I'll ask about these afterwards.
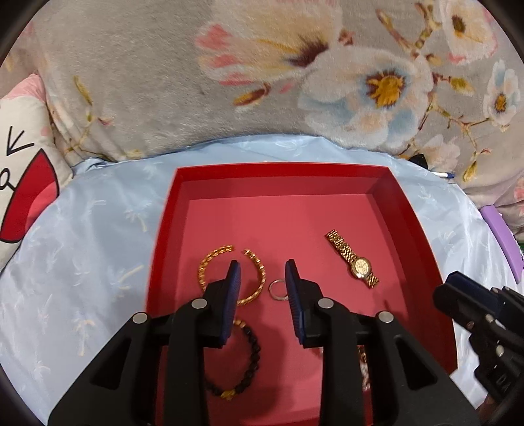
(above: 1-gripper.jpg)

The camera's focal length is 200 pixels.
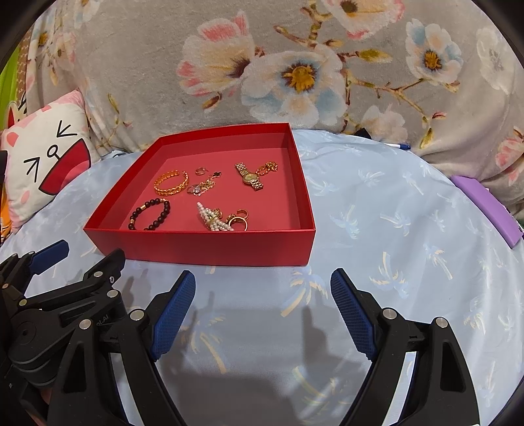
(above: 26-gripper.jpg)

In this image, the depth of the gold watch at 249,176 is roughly 275 millimeters.
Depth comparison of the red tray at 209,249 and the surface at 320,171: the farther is the surface at 320,171.
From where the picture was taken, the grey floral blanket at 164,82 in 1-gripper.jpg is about 217 millimeters away.
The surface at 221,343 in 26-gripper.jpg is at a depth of 128 millimeters.
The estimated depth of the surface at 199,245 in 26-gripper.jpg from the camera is 162 millimeters.
